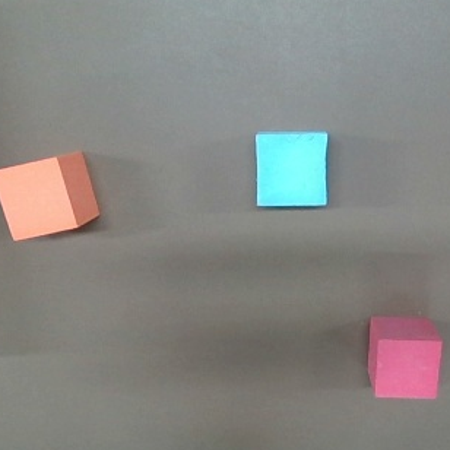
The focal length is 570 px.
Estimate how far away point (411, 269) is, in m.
0.554
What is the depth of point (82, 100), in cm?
51.6
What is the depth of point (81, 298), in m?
0.566
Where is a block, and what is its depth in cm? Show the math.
Pixel: (47, 195)
Endpoints: (2, 207), (90, 186)
Size in pixels = √((90 − 2)² + (207 − 186)²) = 90 px
Physical size ≈ 7.7 cm
Depth = focal length × physical size / size in pixels = 570 × 7.7 / 90 = 48.8 cm
